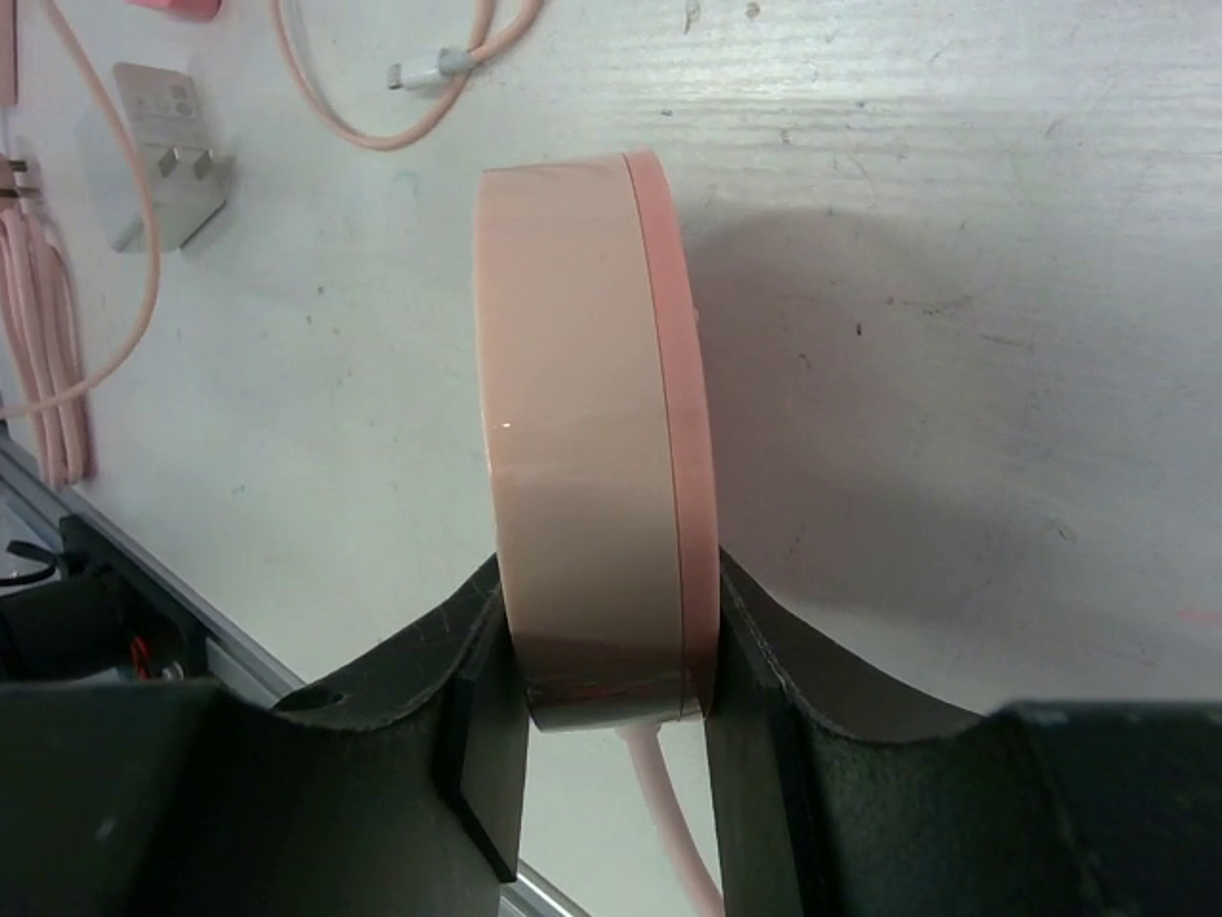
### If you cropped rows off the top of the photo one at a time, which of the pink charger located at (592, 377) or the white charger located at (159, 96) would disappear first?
The white charger

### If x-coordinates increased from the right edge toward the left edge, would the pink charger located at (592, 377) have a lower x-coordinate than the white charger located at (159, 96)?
Yes

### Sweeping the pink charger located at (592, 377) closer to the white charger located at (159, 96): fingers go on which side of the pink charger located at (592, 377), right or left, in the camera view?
Right

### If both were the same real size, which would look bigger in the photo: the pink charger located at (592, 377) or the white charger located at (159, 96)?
The pink charger

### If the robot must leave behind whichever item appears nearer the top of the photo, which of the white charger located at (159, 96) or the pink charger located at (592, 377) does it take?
The pink charger

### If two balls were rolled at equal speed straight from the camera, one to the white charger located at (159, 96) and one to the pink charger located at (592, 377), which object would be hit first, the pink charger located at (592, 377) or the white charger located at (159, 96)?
The pink charger

